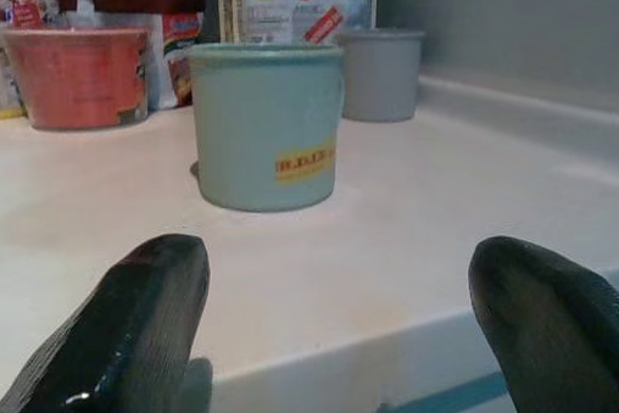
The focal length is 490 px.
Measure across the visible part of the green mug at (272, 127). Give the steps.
True size ≈ 7.7 cm
Endpoints: (195, 127), (336, 127)
Size in the image = 336 - 195 = 141 px
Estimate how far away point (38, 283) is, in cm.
19.1
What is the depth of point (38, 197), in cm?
27.9
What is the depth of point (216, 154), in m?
0.259
